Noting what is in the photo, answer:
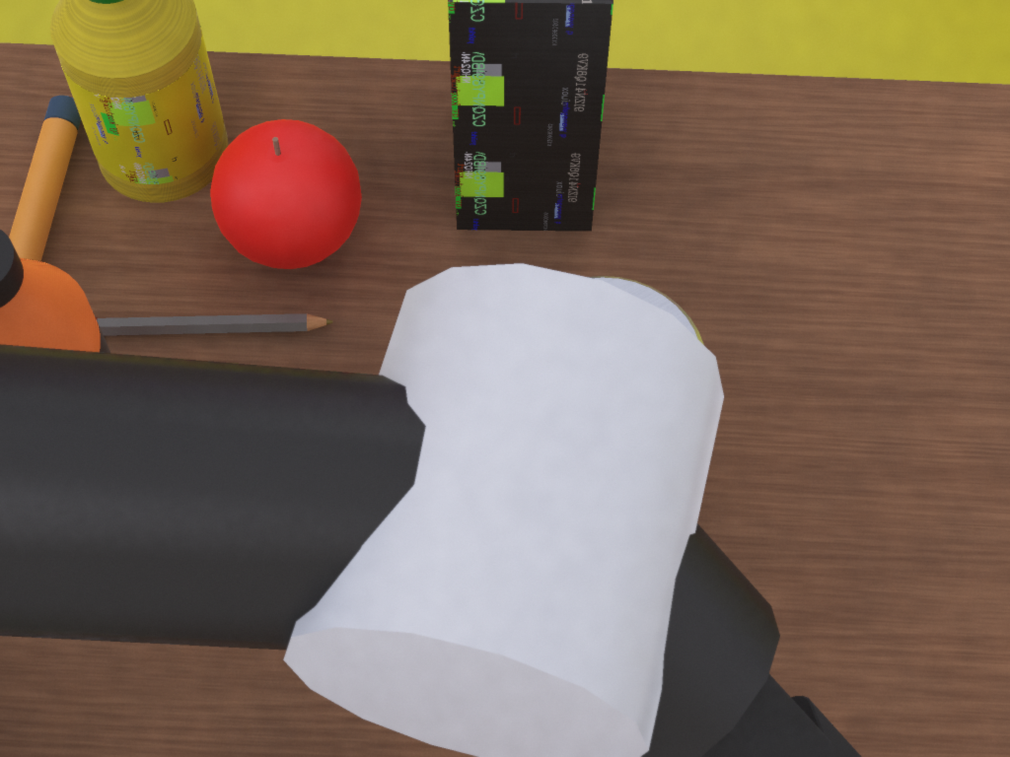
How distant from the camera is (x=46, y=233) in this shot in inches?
28.80

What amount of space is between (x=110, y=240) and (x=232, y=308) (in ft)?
0.232

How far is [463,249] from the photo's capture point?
29.09 inches

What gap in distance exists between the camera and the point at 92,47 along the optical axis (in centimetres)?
66.5

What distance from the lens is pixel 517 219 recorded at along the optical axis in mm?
735

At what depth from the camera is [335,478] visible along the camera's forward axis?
383 millimetres

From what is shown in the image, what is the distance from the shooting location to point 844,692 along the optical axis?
63.8cm

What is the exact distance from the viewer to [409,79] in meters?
0.787

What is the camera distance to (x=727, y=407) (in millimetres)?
700

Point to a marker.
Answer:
[45, 178]

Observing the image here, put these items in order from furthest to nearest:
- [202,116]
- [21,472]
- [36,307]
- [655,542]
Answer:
1. [202,116]
2. [36,307]
3. [655,542]
4. [21,472]

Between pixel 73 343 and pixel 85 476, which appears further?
pixel 73 343

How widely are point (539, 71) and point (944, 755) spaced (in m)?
0.320

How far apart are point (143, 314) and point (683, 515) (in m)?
0.384

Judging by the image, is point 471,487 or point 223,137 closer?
point 471,487

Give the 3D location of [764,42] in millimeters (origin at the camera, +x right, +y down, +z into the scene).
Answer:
(265, -343, 1605)

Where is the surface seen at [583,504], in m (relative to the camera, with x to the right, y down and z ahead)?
(0.019, 0.031, 0.383)

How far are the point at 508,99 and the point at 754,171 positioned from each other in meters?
0.159
